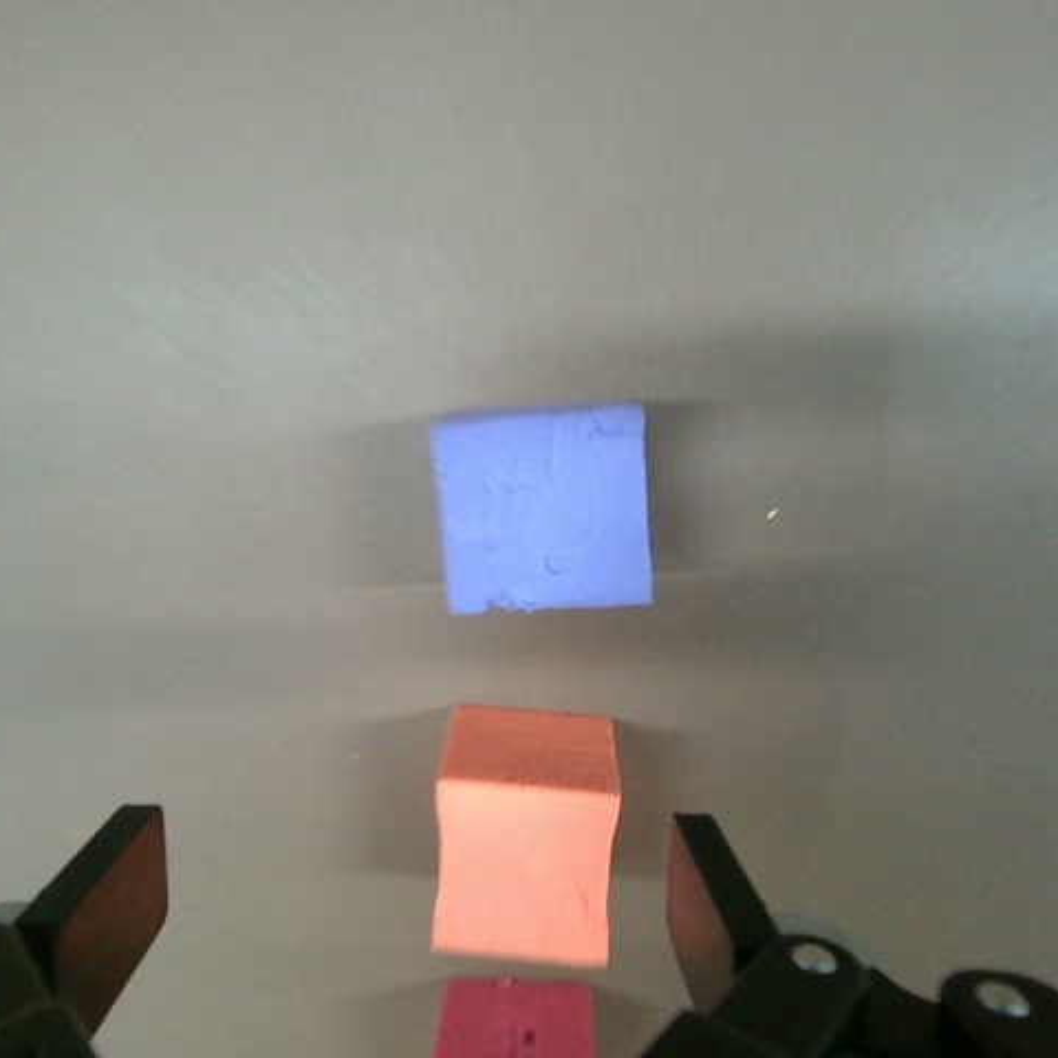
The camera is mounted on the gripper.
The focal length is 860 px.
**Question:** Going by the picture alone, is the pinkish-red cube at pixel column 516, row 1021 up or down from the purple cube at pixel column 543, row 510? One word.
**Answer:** Down

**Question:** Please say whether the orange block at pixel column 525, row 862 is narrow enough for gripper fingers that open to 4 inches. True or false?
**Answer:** True

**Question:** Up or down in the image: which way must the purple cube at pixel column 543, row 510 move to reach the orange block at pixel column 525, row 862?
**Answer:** Down

